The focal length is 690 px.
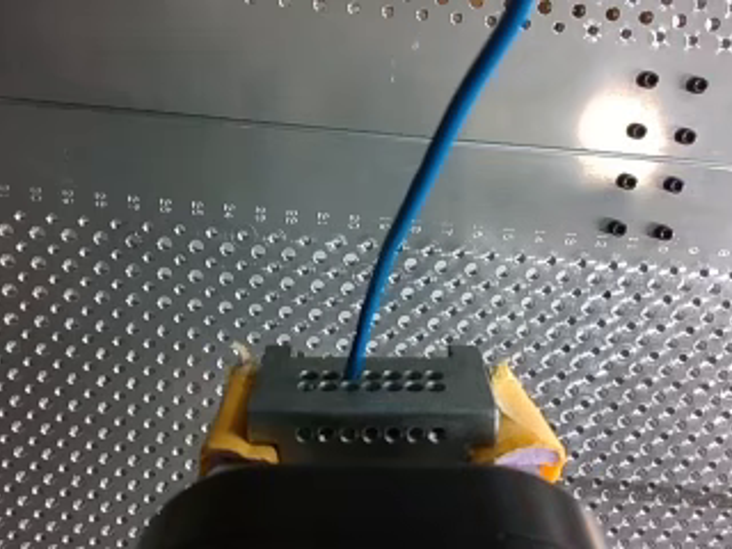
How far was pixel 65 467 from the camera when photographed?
1.609 ft

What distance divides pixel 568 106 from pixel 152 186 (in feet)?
0.854

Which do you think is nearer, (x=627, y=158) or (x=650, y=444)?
(x=627, y=158)

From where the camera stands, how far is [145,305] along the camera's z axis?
1.488 feet

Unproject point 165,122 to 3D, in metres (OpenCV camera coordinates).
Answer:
(-0.122, -0.092, 0.421)

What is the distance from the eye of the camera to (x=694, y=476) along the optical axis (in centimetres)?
49.7

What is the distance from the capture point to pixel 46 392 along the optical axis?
0.470 m

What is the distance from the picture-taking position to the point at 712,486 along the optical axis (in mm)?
497

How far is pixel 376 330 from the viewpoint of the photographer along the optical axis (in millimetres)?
461

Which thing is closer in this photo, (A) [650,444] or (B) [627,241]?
(B) [627,241]

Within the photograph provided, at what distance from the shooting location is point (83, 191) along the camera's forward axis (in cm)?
43.2

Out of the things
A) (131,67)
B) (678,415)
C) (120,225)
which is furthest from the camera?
(678,415)

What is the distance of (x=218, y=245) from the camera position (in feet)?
1.454

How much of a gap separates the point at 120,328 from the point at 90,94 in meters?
0.149

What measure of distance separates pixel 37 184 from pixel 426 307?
0.849 ft

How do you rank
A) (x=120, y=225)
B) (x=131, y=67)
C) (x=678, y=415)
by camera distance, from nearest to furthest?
(x=131, y=67), (x=120, y=225), (x=678, y=415)

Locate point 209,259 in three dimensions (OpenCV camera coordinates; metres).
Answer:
(-0.102, -0.010, 0.447)

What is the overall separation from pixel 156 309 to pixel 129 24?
176 mm

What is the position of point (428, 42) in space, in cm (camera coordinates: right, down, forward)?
(3.7, -13.6, 41.0)

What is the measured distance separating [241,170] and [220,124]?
30 mm

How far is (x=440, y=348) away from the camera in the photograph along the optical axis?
1.530 feet

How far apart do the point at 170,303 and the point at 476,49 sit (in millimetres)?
252

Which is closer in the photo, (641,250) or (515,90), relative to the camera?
(515,90)
